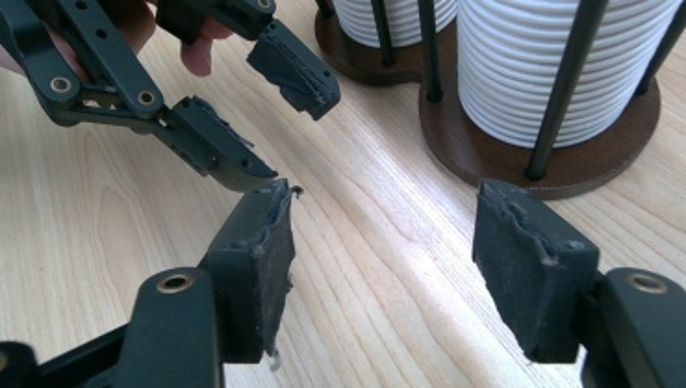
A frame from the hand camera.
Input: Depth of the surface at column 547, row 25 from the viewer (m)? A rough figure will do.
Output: approximately 0.12 metres
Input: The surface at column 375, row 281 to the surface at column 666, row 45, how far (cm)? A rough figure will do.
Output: approximately 15 centimetres
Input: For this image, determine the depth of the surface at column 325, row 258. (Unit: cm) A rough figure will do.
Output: approximately 19 centimetres
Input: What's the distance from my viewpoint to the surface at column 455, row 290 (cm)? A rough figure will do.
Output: approximately 17 centimetres
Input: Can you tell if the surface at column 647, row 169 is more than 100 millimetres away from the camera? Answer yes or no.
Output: yes
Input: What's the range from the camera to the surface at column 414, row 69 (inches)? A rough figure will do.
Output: approximately 9 inches
